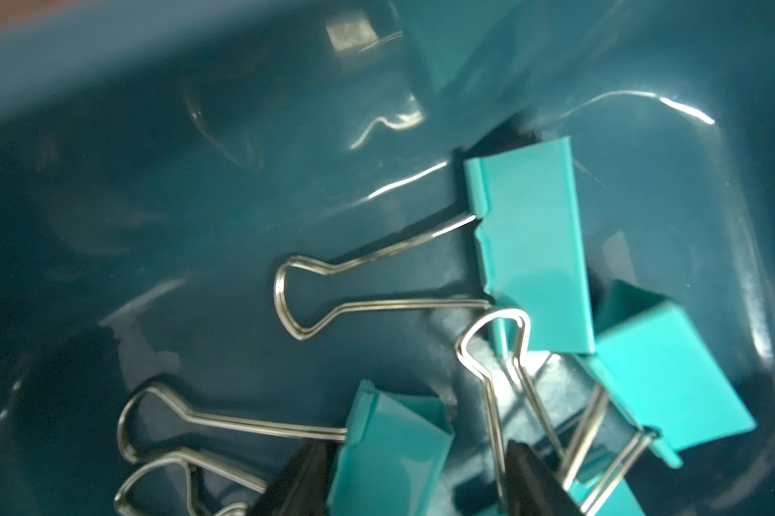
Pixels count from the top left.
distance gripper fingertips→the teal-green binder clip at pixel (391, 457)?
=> ~1.2 cm
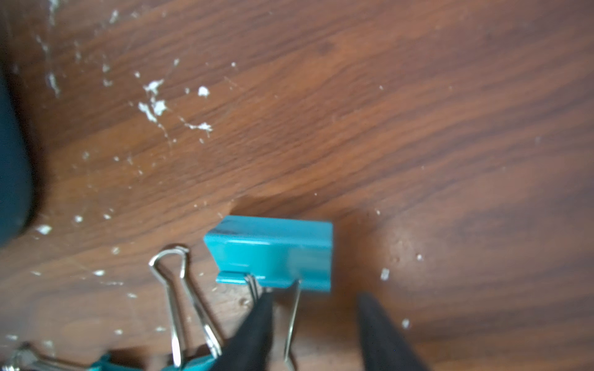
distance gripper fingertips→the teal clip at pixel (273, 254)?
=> ~3.1 cm
